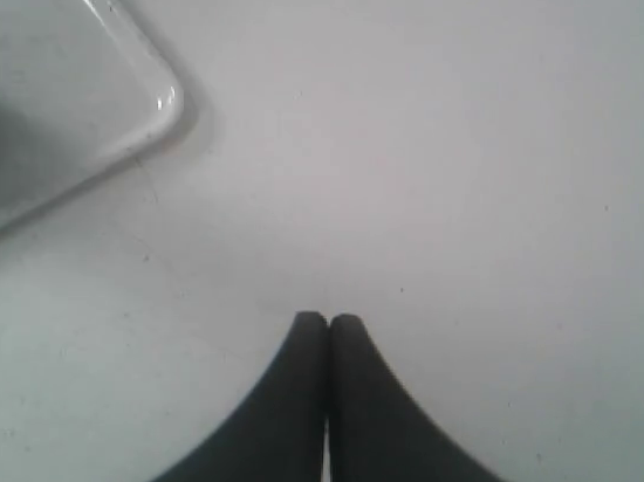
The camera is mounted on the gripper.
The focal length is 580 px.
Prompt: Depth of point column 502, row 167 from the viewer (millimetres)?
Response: I'd estimate 341 millimetres.

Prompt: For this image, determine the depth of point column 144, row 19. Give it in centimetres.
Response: I'd estimate 37.0 centimetres.

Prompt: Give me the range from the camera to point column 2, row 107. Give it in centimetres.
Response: Roughly 34.4 centimetres from the viewpoint.

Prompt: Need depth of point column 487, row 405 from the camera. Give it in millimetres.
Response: 297 millimetres, roughly.

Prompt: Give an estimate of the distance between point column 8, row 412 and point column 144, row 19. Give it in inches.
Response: Looks like 9.6 inches.

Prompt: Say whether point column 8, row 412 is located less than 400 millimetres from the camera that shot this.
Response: Yes

